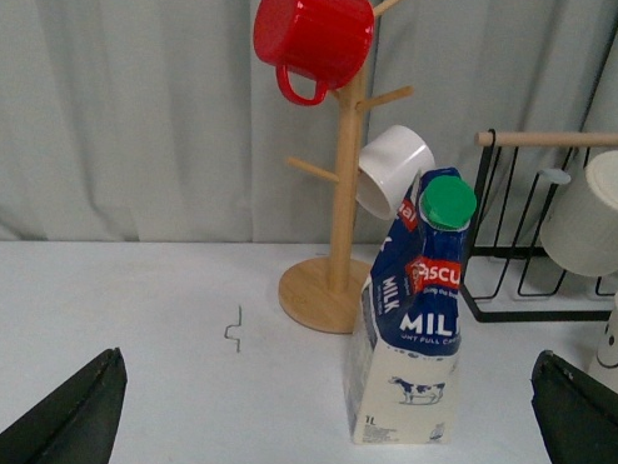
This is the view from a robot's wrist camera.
Suppose you tipped the photo onto its side so its top edge faced right. Which of the wooden mug tree or the cup would sit nearer the right edge? Answer in JSON.
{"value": "the cup"}
If a sonar at the camera pinged, whose echo would come back first, the wooden mug tree or the cup? Answer in JSON.
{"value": "the cup"}
For the cup and the wooden mug tree to be equally far from the camera by moving only the cup, should the cup go toward the camera or away from the camera? Answer in JSON.
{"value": "away from the camera"}
